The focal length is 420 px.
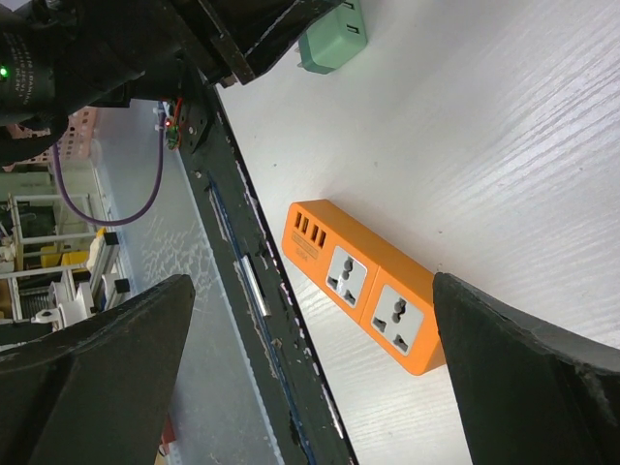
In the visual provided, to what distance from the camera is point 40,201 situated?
4.598 m

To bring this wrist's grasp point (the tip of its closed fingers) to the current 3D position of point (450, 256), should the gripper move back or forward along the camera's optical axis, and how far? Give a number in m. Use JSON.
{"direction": "forward", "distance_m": 0.108}

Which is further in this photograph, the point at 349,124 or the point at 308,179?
the point at 308,179

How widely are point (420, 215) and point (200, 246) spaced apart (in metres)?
0.349

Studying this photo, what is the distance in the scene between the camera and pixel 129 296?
836mm

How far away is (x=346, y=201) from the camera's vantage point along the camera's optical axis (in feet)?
1.071

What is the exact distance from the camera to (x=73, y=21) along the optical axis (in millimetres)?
216

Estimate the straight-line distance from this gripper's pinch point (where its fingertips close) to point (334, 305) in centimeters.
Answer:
20.6

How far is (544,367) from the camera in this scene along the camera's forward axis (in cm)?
7.6

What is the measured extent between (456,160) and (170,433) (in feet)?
2.232

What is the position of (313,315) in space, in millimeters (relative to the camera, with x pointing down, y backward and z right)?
(74, -374, 3)

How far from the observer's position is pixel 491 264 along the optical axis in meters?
0.237

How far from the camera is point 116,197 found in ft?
2.755

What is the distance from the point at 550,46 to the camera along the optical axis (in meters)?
0.202

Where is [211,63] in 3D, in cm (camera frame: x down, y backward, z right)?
(-9.9, -24.5, -5.7)

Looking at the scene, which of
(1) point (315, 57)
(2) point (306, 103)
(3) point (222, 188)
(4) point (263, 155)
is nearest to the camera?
(1) point (315, 57)

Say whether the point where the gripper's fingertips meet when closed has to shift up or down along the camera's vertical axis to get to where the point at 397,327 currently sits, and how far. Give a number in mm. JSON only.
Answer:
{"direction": "down", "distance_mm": 41}

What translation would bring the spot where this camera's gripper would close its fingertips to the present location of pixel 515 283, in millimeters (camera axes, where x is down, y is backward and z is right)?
(11, -78, 113)

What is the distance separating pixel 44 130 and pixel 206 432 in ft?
1.627

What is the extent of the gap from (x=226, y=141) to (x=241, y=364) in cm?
25.6

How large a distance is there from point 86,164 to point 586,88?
42.10 inches

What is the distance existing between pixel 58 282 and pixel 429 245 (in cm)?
409.0

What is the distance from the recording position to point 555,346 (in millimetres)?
81

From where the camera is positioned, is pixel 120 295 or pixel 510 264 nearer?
pixel 510 264

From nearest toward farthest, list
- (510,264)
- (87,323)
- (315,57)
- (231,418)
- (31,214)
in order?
(87,323)
(510,264)
(315,57)
(231,418)
(31,214)

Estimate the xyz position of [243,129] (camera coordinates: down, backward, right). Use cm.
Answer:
(-10.7, -43.7, -6.9)

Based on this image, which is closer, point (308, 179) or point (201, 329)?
point (308, 179)
